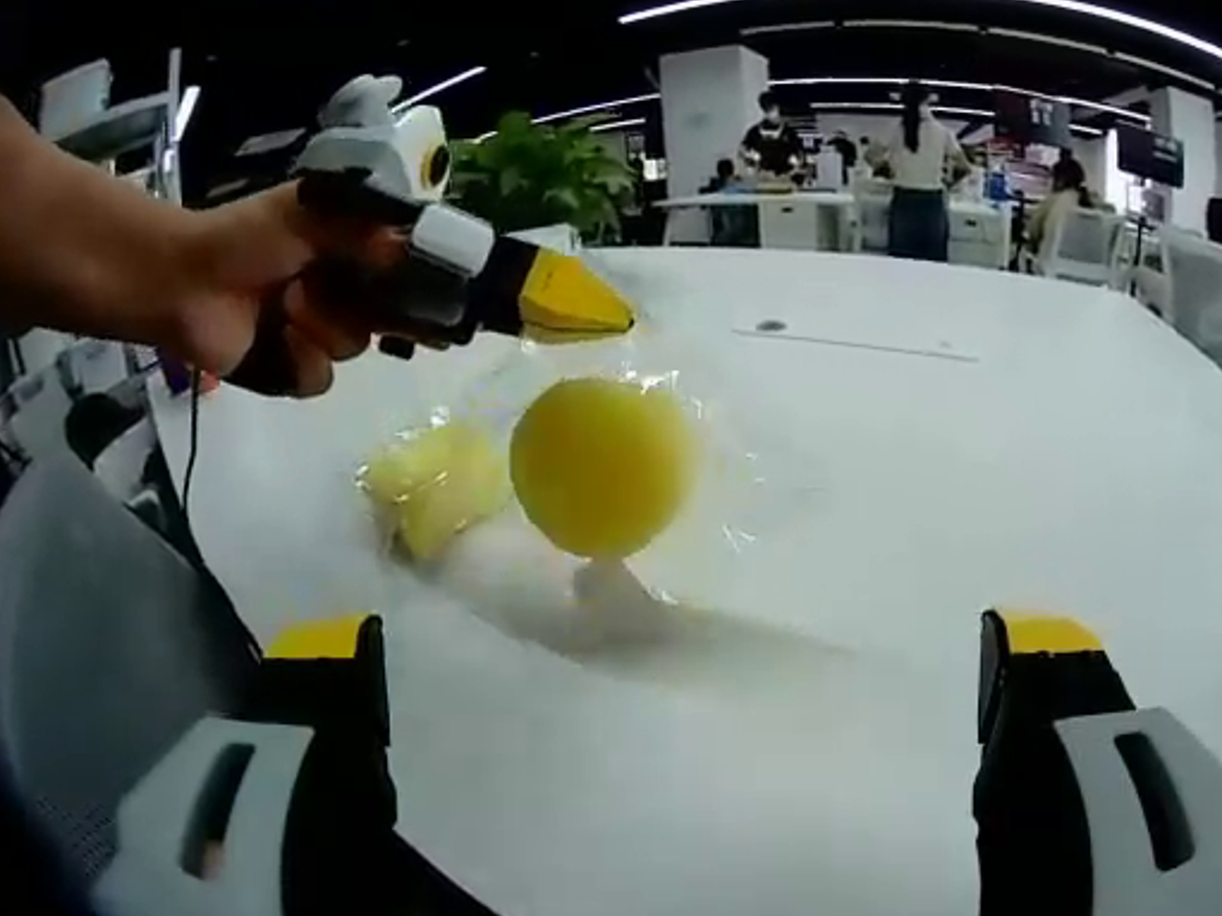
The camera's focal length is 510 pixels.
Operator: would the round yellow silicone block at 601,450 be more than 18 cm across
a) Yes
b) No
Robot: b)
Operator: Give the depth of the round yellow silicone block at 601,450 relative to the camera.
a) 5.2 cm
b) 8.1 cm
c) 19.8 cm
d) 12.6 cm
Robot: c)
